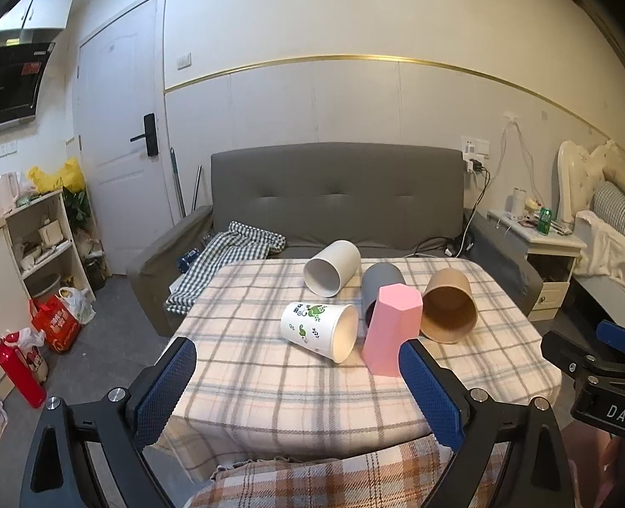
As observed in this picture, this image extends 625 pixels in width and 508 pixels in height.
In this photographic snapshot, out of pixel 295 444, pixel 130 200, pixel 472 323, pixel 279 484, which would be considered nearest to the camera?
pixel 279 484

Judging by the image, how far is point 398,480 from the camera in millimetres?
139

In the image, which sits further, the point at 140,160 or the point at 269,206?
the point at 140,160

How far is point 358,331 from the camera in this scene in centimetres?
35.2

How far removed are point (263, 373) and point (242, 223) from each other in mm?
949

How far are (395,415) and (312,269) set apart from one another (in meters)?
0.28

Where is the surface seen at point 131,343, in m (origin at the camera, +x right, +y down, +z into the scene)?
(-0.876, 0.428, 0.977)

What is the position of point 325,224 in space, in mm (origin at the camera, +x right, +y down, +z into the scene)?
(55, -125, 1109)

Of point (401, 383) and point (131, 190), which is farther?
point (131, 190)

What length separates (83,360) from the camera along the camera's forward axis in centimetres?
81.7

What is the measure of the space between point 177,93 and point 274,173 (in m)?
0.75

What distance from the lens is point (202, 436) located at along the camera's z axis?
22.5cm

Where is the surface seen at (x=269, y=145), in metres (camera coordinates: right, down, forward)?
(-0.198, -0.516, 1.143)

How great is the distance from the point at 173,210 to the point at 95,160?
81.1 centimetres

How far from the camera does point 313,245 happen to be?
1.13 metres

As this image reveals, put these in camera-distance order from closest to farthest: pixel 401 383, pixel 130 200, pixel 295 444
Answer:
pixel 295 444 < pixel 401 383 < pixel 130 200

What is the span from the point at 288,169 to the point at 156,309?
77.8 cm

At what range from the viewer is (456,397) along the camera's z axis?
6.4 centimetres

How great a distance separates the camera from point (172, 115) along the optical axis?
110.0 cm

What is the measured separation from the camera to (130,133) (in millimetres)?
1151

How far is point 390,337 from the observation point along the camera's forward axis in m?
0.26

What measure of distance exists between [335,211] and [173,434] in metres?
0.99

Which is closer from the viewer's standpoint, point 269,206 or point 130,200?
point 269,206
